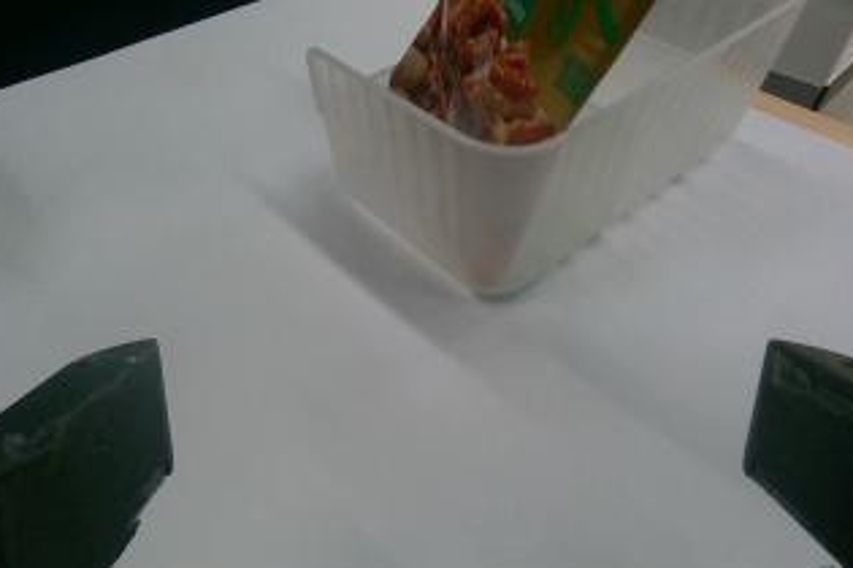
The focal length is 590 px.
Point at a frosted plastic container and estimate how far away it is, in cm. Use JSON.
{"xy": [496, 209], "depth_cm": 22.5}
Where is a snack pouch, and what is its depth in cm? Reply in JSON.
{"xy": [507, 60], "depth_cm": 23.9}
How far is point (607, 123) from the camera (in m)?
0.225
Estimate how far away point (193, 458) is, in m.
0.235
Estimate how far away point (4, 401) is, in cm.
25.8
